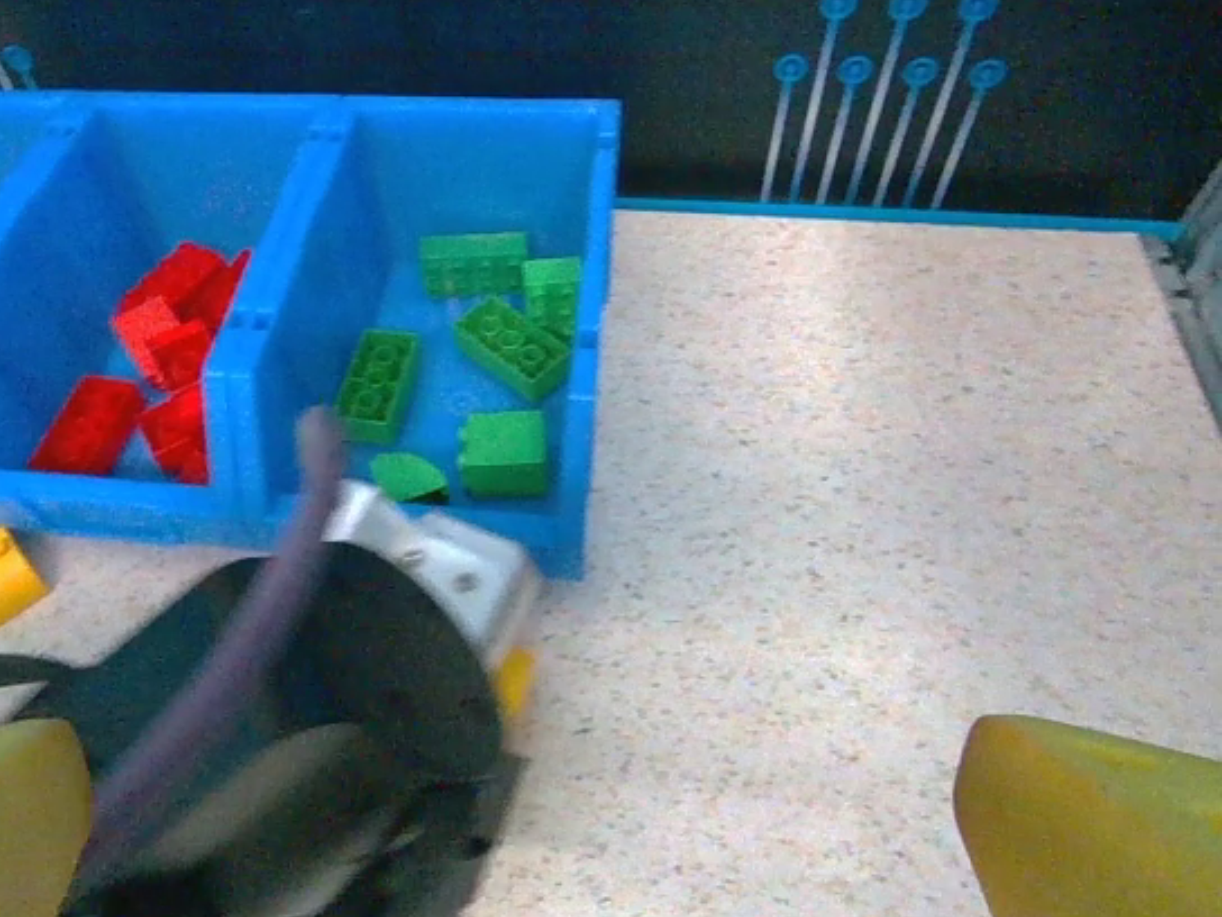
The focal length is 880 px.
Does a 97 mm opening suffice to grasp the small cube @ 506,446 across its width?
Yes
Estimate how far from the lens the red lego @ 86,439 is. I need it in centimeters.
Around 45.9 cm.
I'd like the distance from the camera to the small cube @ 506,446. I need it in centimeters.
Roughly 42.7 cm from the viewpoint.
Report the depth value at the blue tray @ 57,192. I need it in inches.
That's 18.3 in.
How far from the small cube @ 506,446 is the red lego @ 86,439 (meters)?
Looks like 0.223 m.
